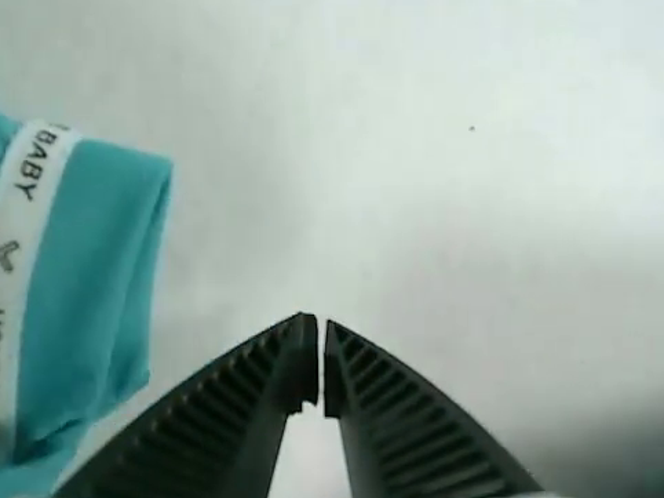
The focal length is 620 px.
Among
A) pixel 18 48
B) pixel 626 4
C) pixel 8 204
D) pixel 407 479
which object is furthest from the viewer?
pixel 626 4

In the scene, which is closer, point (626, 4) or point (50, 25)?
point (50, 25)

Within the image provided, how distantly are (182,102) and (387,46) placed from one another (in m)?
0.049

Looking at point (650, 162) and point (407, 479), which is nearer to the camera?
point (407, 479)

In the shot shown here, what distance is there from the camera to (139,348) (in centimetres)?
13.0

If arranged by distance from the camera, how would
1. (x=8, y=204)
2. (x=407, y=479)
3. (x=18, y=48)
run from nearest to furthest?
(x=407, y=479) → (x=8, y=204) → (x=18, y=48)

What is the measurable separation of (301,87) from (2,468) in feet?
0.320

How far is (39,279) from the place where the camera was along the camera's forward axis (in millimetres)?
113

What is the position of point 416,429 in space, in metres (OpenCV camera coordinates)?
(0.013, 0.028, 0.096)

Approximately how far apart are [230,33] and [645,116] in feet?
0.355

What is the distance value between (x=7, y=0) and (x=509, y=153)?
0.117 m

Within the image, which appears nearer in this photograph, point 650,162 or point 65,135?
point 65,135

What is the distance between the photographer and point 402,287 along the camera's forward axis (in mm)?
152

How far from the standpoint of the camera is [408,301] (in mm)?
153

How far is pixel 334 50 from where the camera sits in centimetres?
14.4

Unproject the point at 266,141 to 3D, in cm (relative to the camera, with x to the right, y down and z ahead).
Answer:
(-1.5, -2.5, 14.3)

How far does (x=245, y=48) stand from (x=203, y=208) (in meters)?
0.037

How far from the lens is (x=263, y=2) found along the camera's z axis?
14.0cm

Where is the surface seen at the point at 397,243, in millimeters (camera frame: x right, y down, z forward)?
(16, -1, 151)

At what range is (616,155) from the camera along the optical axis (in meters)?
0.161

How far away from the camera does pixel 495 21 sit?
0.497 feet

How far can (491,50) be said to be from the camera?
15.2 centimetres
